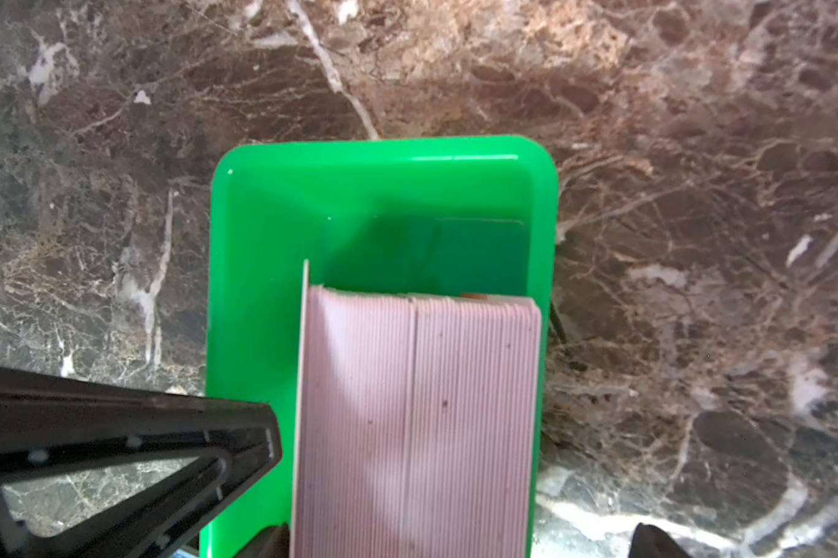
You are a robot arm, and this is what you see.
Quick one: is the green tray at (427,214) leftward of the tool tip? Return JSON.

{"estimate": true}

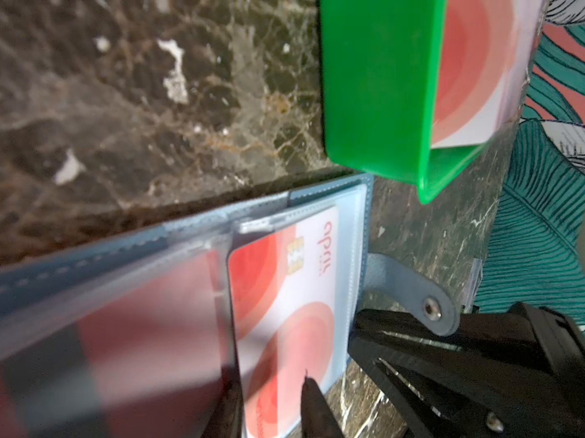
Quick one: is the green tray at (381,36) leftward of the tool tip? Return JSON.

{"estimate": false}

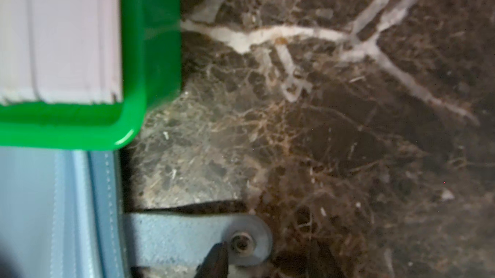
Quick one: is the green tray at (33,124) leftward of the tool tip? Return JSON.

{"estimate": true}

